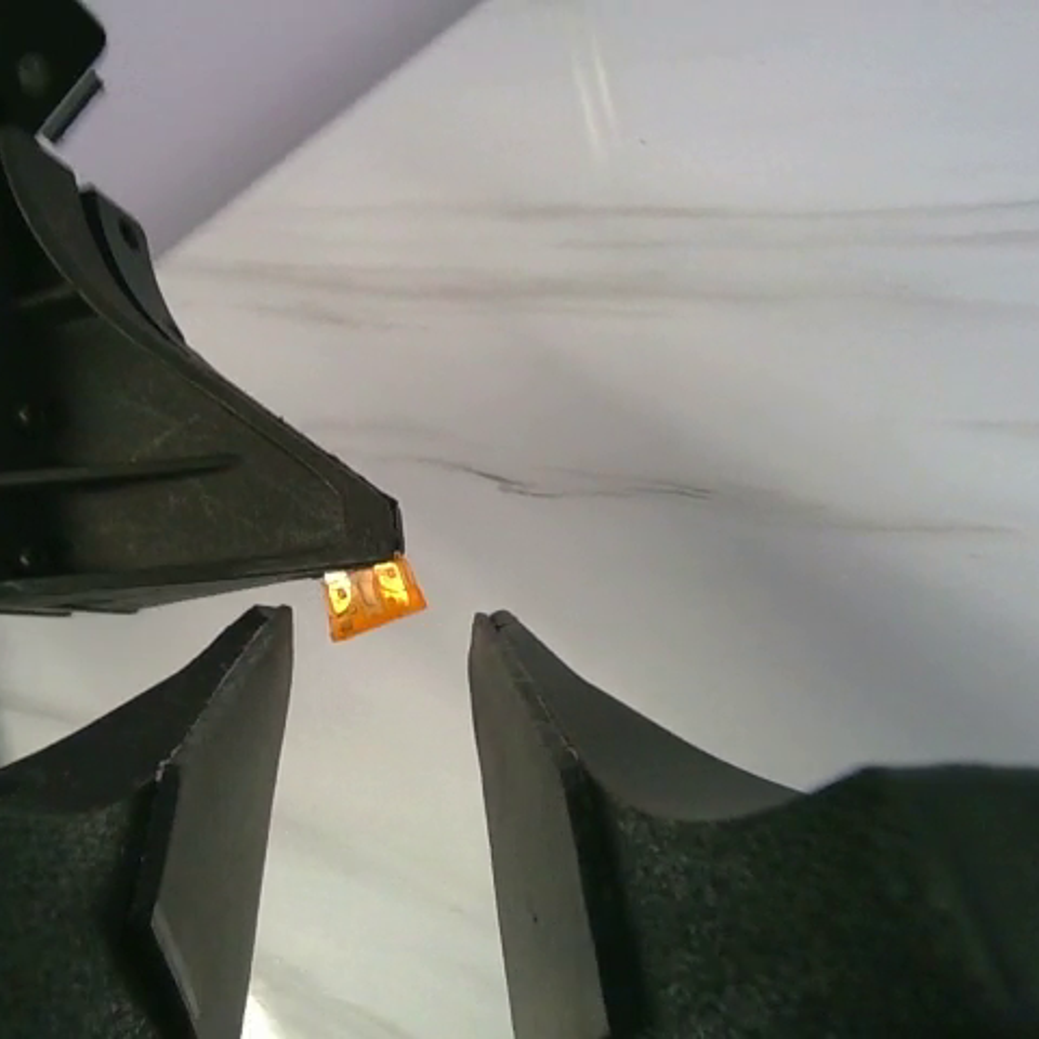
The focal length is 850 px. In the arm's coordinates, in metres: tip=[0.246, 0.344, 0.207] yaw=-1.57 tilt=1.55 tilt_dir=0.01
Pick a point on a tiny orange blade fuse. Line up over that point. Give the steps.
Tiny orange blade fuse: at (373, 596)
Spot straight below the gripper: (587, 902)
Offset right in the picture ≈ -0.001 m
Offset up in the picture ≈ 0.010 m
Picture right, in the arm's axes = (cos(yaw), sin(yaw)) = (cos(-1.57), sin(-1.57)) = (0.001, -1.000)
Picture up, in the arm's axes = (-sin(yaw), cos(yaw)) = (1.000, 0.001)
Move = offset right * picture right + offset up * picture up = -0.001 * (0.001, -1.000) + 0.010 * (1.000, 0.001) = (0.010, 0.001) m
Target = tip + move = (0.246, 0.344) + (0.010, 0.001) = (0.256, 0.345) m
Length of the move = sqrt(0.010^2 + 0.001^2) = 0.010 m
Lined up before the move (within 0.02 m)? 0.010 < 0.02, so yes
